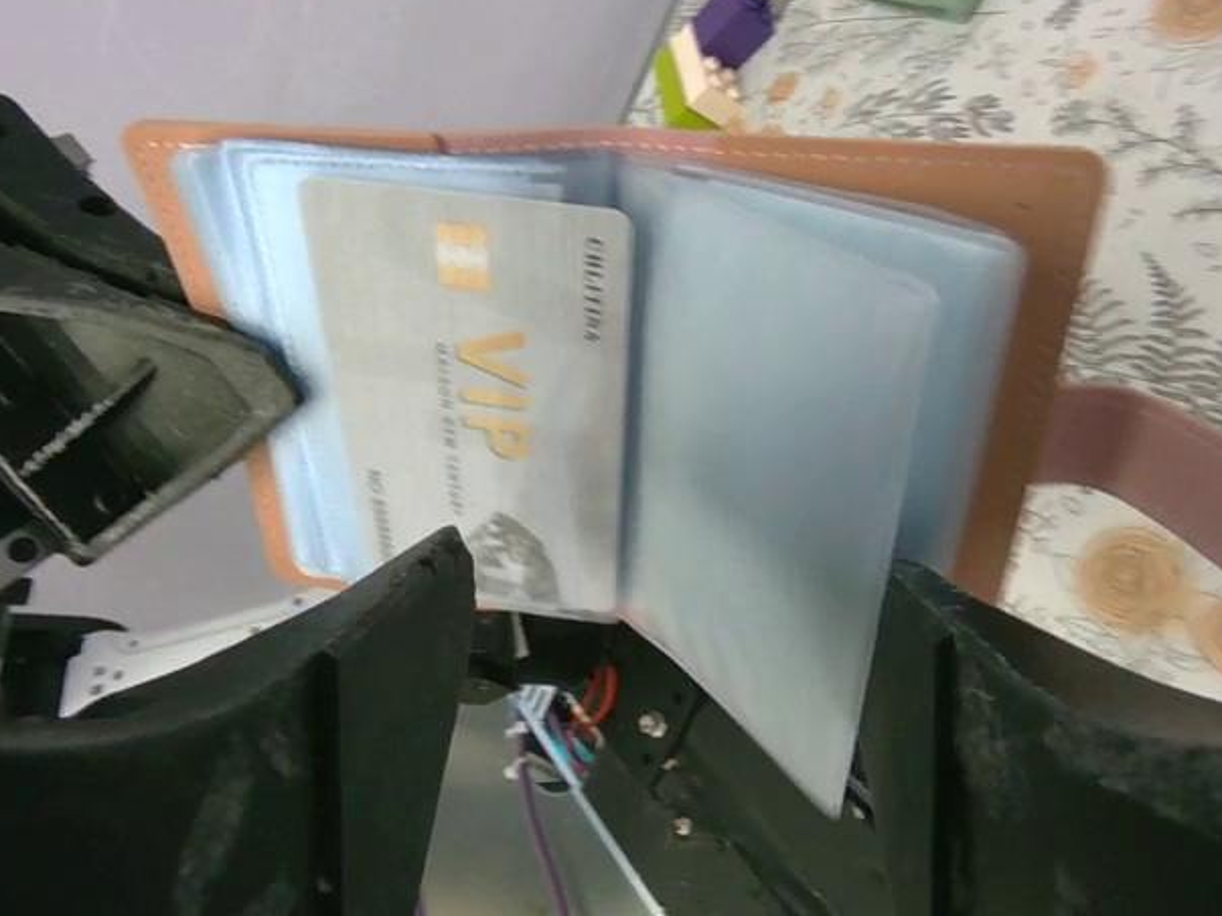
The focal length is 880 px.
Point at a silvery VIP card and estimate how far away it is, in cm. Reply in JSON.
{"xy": [473, 286], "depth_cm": 14.3}
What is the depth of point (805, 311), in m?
0.123
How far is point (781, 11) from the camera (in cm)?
55.0
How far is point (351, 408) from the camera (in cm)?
16.0
